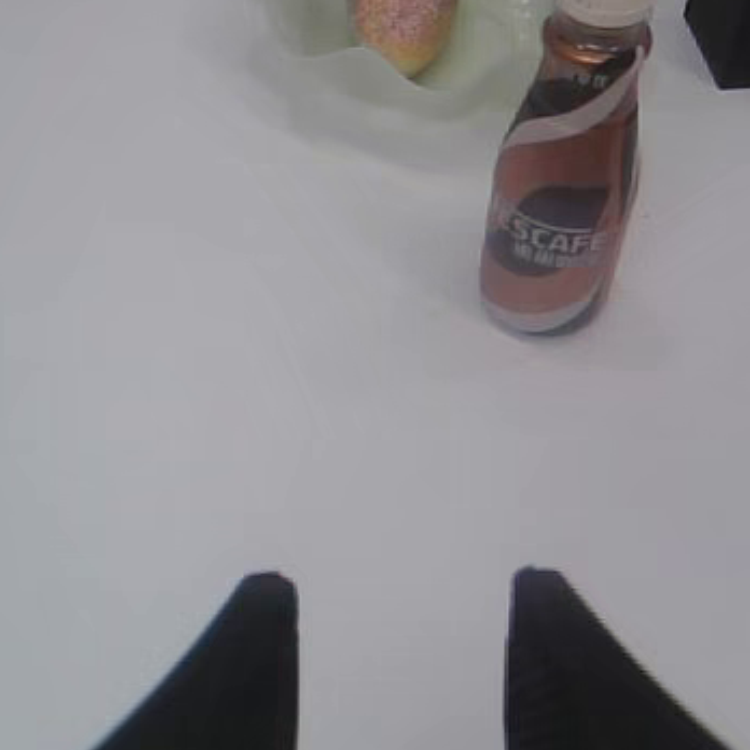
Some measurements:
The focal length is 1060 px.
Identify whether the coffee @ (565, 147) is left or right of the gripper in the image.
right
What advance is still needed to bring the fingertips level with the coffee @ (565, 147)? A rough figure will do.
29 cm
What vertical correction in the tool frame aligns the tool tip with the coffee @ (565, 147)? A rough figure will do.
up by 1 cm
